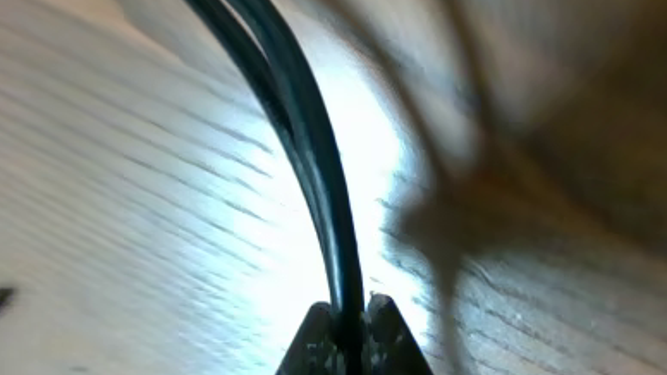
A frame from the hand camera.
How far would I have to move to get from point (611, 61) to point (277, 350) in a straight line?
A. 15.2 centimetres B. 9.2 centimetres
B
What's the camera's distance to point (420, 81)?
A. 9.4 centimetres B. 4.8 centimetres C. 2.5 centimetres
A
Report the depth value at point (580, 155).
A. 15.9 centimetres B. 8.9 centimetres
B
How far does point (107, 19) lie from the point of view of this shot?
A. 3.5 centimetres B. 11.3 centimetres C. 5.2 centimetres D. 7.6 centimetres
B
